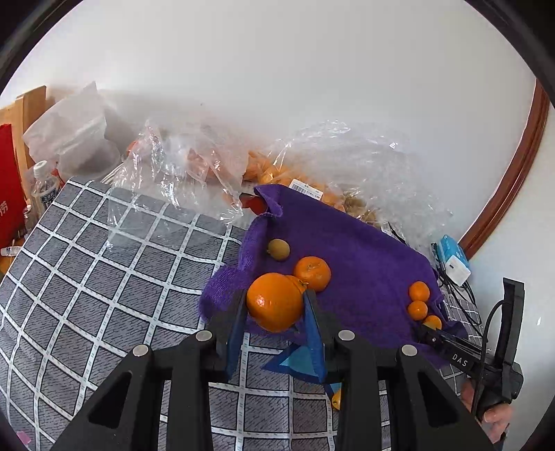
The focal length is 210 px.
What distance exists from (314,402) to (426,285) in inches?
10.37

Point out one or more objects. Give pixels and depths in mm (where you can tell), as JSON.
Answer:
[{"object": "round glossy orange mandarin", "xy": [275, 301], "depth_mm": 102}, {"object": "dull yellow-brown little fruit", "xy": [278, 249], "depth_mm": 239}, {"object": "grey checked cloth", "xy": [87, 278]}, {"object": "fuzzy purple towel", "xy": [350, 253], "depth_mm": 312}]

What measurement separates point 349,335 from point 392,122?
1.480 feet

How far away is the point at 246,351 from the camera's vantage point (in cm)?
16.6

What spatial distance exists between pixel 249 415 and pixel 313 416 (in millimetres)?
57

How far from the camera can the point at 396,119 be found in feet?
1.118

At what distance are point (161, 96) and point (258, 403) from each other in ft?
1.719

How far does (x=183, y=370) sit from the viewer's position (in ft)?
0.184

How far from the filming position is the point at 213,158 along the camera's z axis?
0.269m

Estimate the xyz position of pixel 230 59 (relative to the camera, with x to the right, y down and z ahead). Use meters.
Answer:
(-0.082, -0.341, 0.286)

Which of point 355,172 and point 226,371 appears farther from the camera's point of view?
point 355,172

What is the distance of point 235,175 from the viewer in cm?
27.2

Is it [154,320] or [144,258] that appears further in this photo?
[144,258]

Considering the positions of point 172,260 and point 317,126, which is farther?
point 317,126

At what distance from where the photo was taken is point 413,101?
30.6 cm

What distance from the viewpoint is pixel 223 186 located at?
10.05 inches

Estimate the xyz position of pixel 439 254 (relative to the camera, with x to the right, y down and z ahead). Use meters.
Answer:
(0.487, 0.040, 0.488)

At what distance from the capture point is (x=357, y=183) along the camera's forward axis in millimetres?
394
